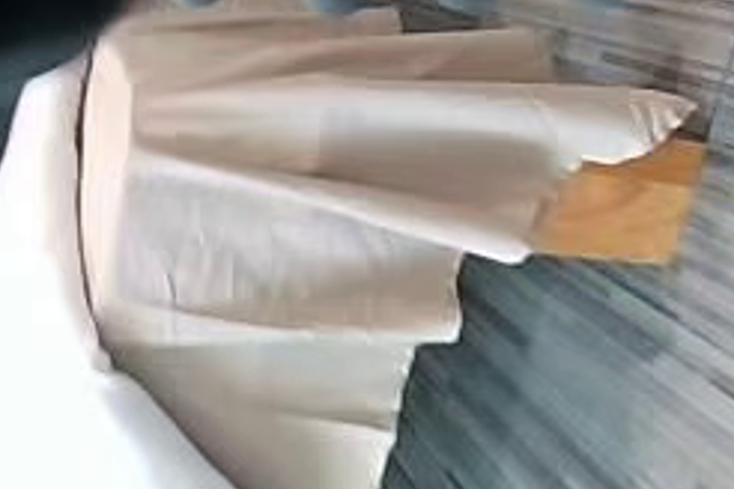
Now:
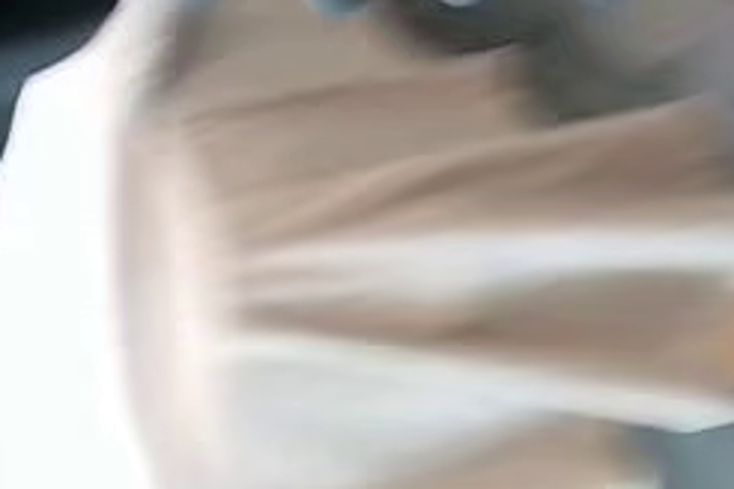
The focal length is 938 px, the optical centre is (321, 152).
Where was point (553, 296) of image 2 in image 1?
[400, 150]
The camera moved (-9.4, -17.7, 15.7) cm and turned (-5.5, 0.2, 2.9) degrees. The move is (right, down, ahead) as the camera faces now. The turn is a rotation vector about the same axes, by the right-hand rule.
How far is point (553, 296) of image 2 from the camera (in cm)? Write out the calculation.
In image 1: (400, 150)
Lens distortion: small
Corrected for the turn = (400, 150) rotated by (5.5, -0.2, -2.9) degrees = (395, 56)
Parallax in y = 56 − 296 = -240 px
Pixels from centre = 56 − 152 = -96 px
Depth = (focal length × move down − pixels from centre × move ahead) ÷ parallax = (938 × (-17.7) − (-96) × 15.7) ÷ (-240) = (-16602.6 − (-1507.2)) ÷ (-240) = -15095.4 ÷ (-240) = 62.9 cm
